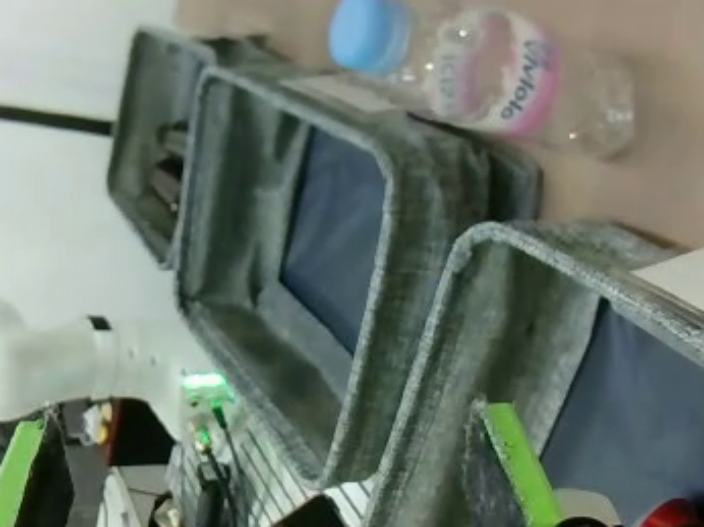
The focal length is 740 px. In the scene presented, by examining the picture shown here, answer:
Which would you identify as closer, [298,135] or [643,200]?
[643,200]

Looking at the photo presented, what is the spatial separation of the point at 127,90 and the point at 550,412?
27.63 inches

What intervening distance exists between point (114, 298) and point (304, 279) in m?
1.313

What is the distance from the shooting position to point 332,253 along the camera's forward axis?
1.979 feet

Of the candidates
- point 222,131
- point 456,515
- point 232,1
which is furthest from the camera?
point 232,1

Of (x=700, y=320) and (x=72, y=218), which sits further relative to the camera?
(x=72, y=218)

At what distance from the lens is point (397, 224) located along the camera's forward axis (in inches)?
14.81

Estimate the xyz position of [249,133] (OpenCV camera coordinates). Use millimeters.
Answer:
(-88, -113, 629)

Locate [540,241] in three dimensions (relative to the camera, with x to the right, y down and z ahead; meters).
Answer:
(0.079, -0.009, 0.303)

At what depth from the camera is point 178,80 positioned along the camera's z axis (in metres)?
0.888

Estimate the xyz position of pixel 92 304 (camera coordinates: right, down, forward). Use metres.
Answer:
(-0.661, 0.109, 1.812)

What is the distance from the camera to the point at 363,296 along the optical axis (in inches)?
22.19

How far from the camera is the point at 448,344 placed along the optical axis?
364mm

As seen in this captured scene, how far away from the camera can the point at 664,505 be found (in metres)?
0.305

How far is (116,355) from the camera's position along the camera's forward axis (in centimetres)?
99.3

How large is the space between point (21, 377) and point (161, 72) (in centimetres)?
43.8

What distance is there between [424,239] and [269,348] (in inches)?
10.26

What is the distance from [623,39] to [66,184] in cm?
141.7

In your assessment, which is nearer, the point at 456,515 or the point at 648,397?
the point at 648,397

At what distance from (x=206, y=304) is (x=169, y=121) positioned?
0.348m

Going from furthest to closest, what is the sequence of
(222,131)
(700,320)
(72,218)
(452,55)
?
(72,218) > (222,131) > (452,55) > (700,320)

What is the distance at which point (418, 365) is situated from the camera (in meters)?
0.369

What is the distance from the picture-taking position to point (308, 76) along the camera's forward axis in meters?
0.553
